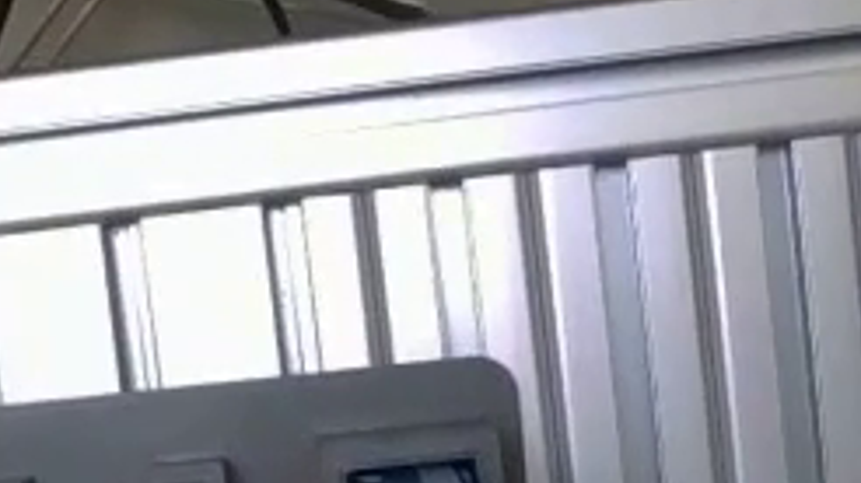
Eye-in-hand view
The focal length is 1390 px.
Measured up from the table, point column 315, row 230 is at 0.0 centimetres.
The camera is 33.7 centimetres above the table.
